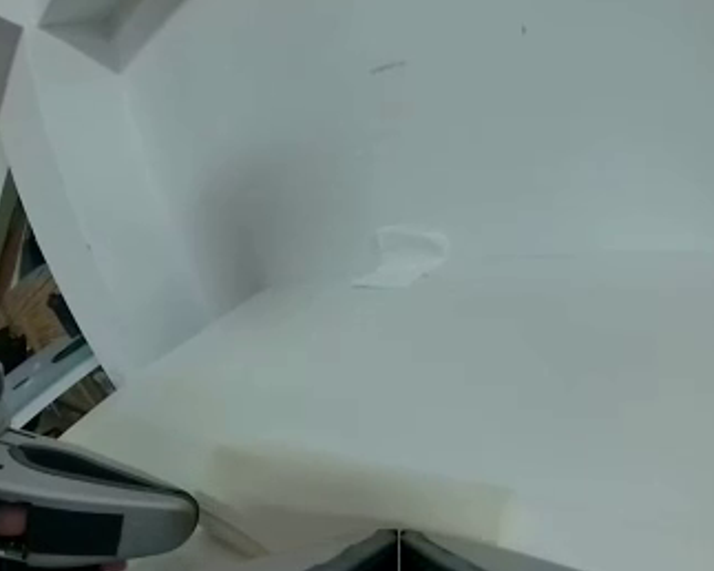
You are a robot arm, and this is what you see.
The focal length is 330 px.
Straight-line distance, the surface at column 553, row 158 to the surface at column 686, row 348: 277 millimeters.
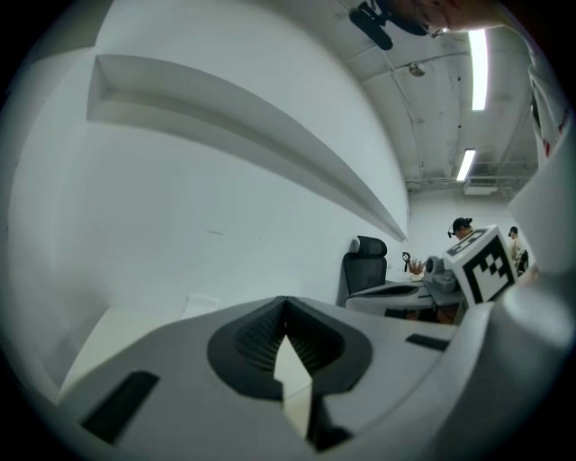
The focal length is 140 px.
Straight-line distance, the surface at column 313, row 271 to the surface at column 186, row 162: 744 millimeters.
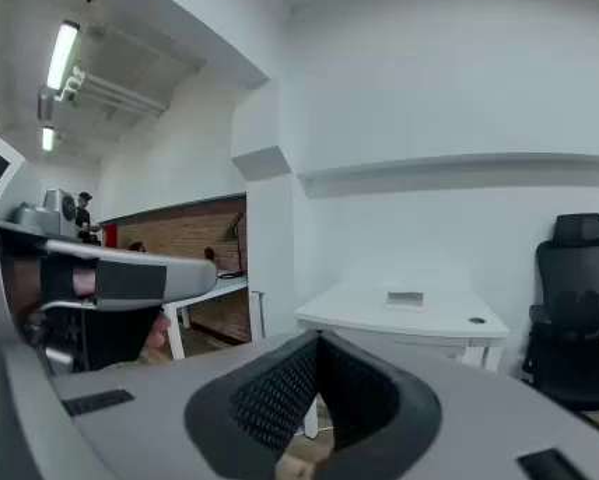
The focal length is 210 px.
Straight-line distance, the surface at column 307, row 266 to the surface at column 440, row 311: 865 millimeters.
